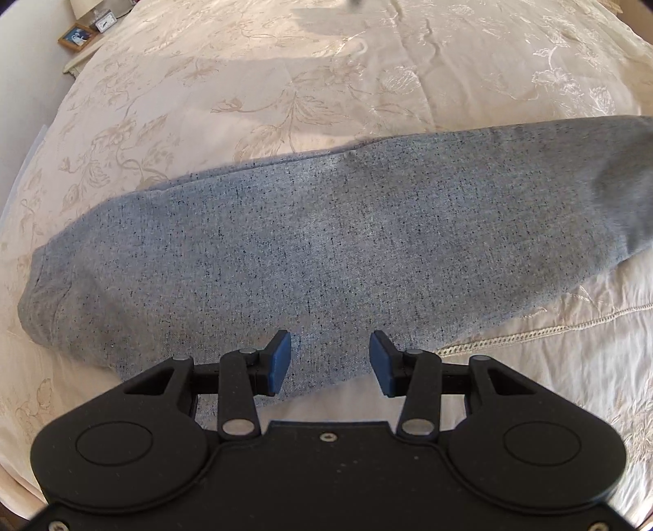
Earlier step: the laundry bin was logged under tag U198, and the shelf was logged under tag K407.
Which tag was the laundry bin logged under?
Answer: U198
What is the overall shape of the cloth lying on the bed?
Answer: A long, curved strip
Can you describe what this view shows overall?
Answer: A black two-fingered gripper is held over a bed with a cream, floral-patterned cover. A long piece of grey-blue fabric lies across the bed in front of it. A small framed picture is visible on a surface in the top left corner.
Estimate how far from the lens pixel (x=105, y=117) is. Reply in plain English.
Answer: Pixel (x=105, y=117) sits about 0.408 meters away.
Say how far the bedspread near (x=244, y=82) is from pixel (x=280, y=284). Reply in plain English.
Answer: Roughly 0.304 meters in a straight line.
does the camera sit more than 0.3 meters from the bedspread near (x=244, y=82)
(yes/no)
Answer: Yes.
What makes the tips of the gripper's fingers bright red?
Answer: The finger tips aren't red; they have blue inner faces.
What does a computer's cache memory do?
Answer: It keeps frequently used data close at hand so the processor can reach it faster.
